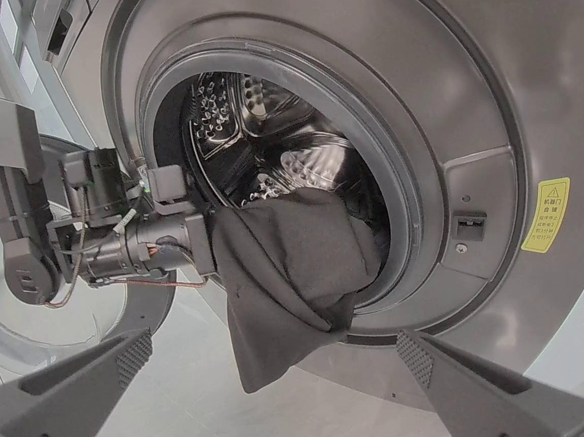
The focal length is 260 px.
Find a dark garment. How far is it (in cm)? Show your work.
Pixel: (293, 258)
Opposite edges: (280, 197), (317, 347)
Size in the image = sqrt((317 - 280)^2 + (347 - 197)^2) = 154 px
True size ≈ 12.7 cm
Distance from the camera = focal length * true size / size in the image = 260 * 12.7 / 154 = 21.4 cm
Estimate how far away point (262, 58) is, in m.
0.154
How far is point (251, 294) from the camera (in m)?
0.178
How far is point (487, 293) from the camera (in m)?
0.159
